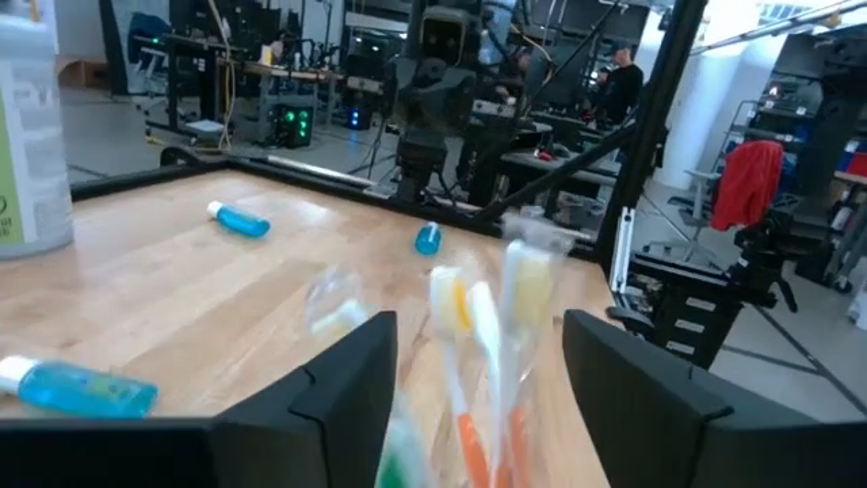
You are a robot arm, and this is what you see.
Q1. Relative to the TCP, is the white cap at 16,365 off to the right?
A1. no

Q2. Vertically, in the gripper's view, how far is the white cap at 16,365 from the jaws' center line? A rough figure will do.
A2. 0.11 m down

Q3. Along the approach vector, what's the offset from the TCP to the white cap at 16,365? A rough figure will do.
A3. 0.14 m

